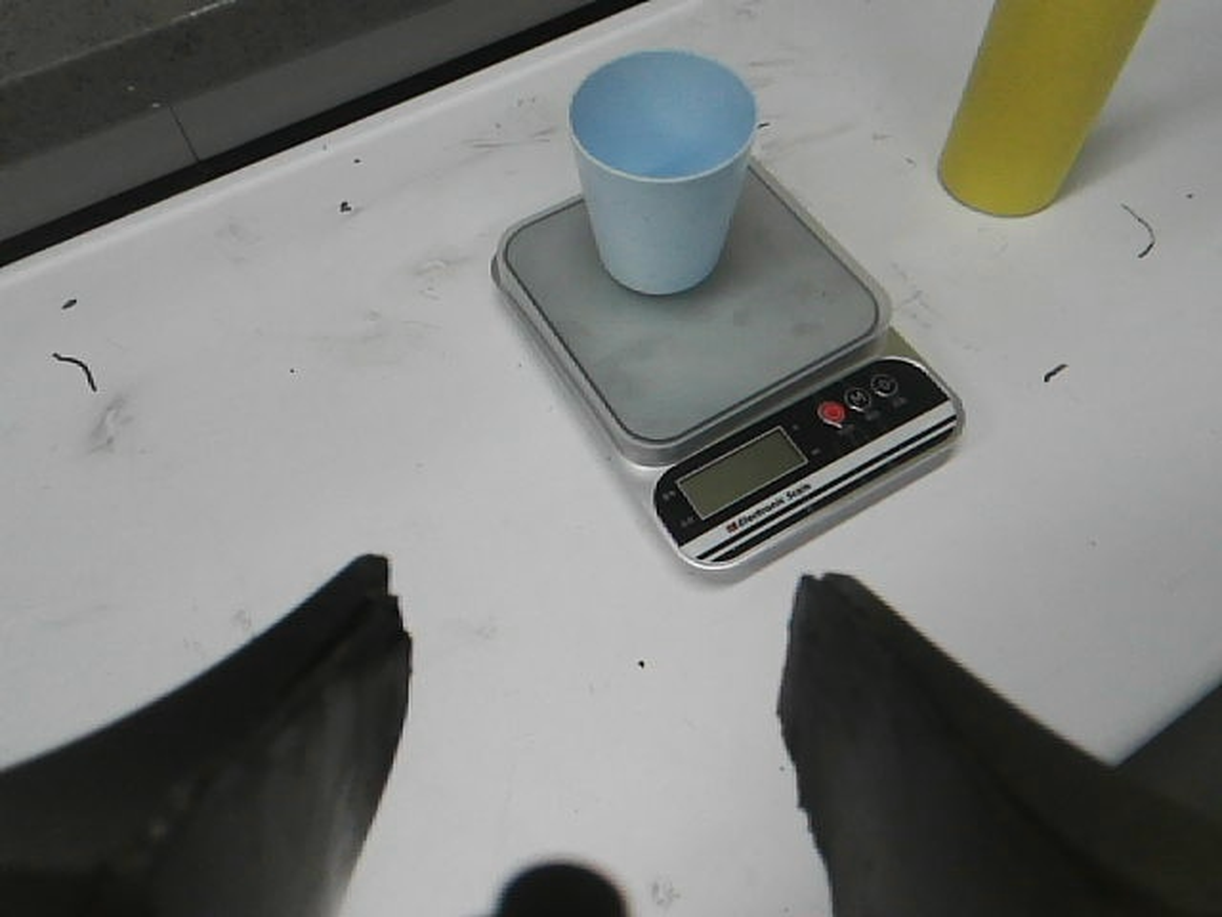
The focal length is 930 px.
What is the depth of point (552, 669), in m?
0.38
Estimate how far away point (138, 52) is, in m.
0.45
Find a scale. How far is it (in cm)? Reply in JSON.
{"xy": [760, 402], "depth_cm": 40.1}
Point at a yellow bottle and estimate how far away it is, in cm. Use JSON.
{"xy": [1051, 58], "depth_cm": 41.5}
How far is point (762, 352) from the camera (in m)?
0.41
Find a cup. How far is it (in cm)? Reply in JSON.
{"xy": [659, 119], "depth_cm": 40.3}
